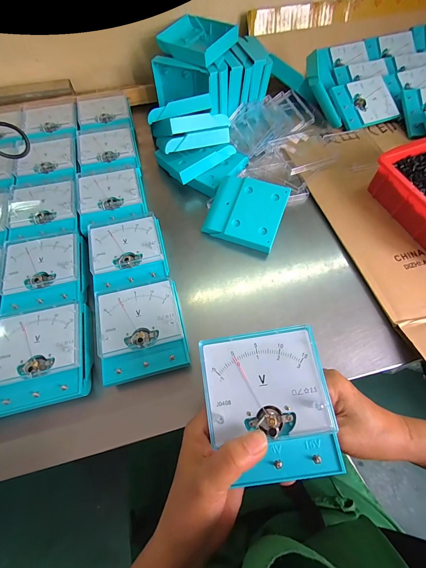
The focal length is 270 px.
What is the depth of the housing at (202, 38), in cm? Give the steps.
Endpoints: (160, 32), (229, 48)
Actual span ≈ 12.8 cm
Span in the image = √((229 − 160)² + (48 − 32)²) = 71 px
Depth = focal length × actual span ÷ span in the image = 270 × 12.8 ÷ 71 = 48.7 cm
